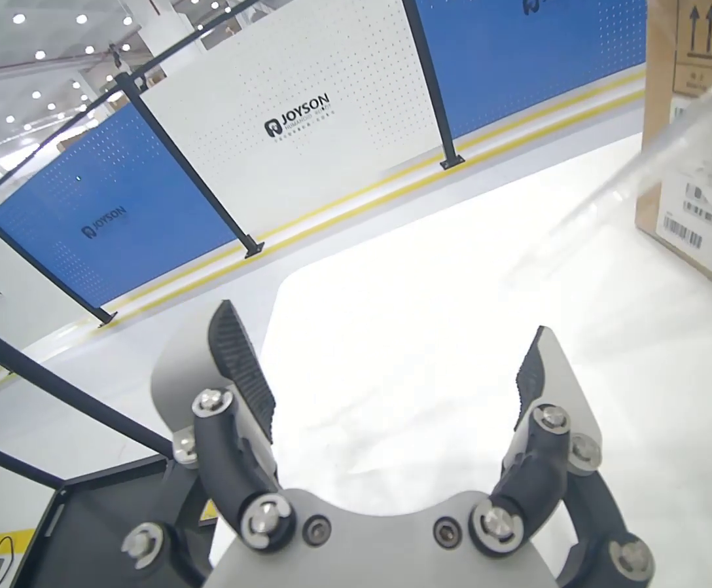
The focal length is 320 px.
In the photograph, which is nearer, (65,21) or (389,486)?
(389,486)

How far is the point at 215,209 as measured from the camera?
2.080 meters

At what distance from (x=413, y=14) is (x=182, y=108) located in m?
1.312

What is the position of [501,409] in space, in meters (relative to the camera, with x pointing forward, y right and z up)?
(0.183, 0.090, -0.072)

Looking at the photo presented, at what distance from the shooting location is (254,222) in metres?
2.209

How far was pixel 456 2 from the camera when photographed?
60.30 inches

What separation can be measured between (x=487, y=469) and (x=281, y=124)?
2063 mm

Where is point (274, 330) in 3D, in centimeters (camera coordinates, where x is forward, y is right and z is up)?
(35.3, -9.0, -4.0)

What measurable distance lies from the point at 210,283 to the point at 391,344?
211.7 cm

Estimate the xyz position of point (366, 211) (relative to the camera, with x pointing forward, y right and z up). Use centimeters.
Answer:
(197.2, 6.7, 51.3)

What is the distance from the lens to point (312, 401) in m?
0.256

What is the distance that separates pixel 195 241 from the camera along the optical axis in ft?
7.198

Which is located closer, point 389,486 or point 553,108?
point 389,486

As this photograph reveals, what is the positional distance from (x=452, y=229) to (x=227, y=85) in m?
1.903

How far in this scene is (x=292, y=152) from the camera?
6.396 ft

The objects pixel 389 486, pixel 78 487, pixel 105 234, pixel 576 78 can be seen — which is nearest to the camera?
pixel 389 486

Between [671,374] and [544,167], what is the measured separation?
66.85 inches

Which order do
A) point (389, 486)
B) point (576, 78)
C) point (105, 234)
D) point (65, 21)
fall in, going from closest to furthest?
point (389, 486) < point (576, 78) < point (105, 234) < point (65, 21)

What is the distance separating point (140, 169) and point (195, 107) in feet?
1.623

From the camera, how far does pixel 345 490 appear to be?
0.626 ft

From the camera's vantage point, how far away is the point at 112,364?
1.842m

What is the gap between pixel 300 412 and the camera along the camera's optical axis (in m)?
0.252

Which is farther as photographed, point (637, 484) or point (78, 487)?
point (78, 487)
